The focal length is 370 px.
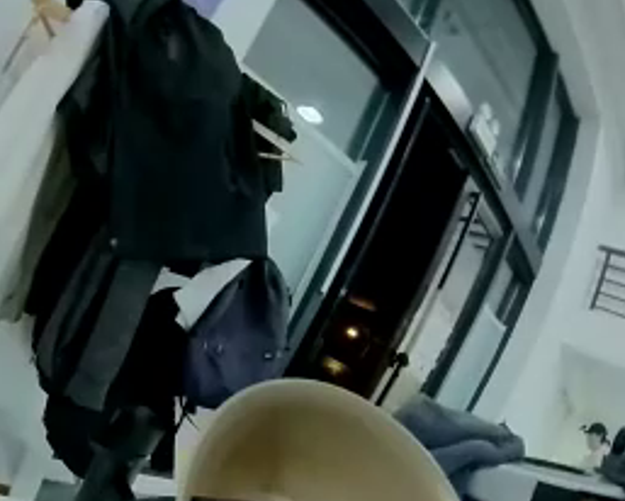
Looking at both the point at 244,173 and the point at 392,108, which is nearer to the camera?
the point at 244,173

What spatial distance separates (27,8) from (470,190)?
2.607 metres

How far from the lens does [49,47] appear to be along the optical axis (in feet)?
1.551

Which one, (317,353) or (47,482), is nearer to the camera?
(47,482)

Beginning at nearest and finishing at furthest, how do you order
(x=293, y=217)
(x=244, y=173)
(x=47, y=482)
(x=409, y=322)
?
1. (x=244, y=173)
2. (x=47, y=482)
3. (x=293, y=217)
4. (x=409, y=322)

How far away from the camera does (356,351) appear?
2.151 metres

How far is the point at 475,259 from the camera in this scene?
9.300 feet

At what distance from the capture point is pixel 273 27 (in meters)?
1.608

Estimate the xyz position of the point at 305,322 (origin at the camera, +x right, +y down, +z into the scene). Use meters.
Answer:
(-0.026, 0.330, 1.725)

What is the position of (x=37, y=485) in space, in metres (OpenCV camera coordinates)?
(-0.848, 0.762, 0.798)

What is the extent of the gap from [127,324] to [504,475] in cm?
60.8

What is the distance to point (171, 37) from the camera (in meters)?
0.622

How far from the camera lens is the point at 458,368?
2951 mm

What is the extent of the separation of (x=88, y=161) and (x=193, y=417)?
61.8 cm

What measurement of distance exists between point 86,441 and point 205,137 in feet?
2.249

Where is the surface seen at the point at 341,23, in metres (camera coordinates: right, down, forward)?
(0.202, -1.139, 1.842)

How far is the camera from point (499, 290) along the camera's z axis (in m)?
3.178

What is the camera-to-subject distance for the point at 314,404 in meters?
0.127

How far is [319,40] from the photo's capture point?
1799 millimetres

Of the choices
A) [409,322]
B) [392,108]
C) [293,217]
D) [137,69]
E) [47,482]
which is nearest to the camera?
[137,69]

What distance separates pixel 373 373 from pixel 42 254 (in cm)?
203.5

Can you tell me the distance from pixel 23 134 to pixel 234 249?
40.1cm

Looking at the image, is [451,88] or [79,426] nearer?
[79,426]
